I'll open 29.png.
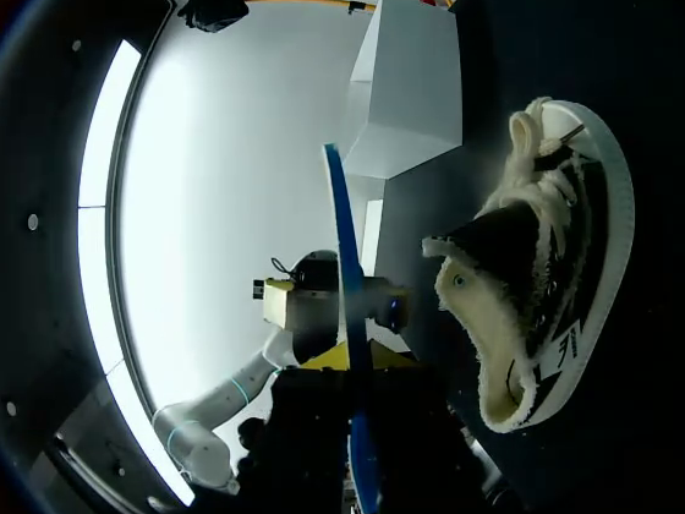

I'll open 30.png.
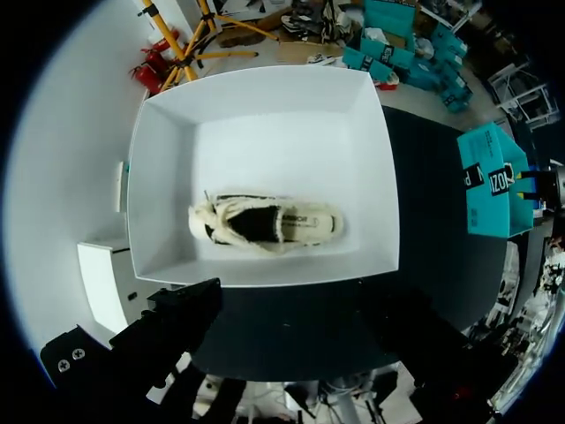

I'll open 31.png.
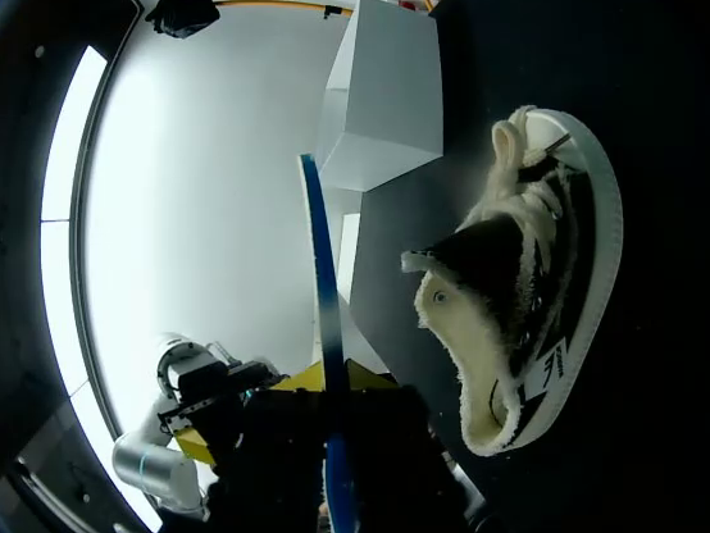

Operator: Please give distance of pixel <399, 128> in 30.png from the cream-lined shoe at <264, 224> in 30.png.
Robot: 0.373 m
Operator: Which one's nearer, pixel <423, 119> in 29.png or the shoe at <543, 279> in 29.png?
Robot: the shoe at <543, 279> in 29.png
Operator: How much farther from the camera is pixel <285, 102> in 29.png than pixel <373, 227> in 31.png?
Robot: 0.786 m
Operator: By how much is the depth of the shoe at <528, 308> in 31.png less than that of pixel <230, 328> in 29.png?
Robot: 1.494 m
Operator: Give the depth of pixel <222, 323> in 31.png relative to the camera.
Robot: 1.493 m
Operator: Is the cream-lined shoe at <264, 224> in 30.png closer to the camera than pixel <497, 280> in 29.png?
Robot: no
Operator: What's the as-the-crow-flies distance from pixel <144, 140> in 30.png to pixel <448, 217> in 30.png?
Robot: 0.674 m
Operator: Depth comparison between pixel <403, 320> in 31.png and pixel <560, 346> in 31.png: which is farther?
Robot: pixel <403, 320> in 31.png
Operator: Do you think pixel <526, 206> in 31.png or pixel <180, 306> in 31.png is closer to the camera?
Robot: pixel <526, 206> in 31.png
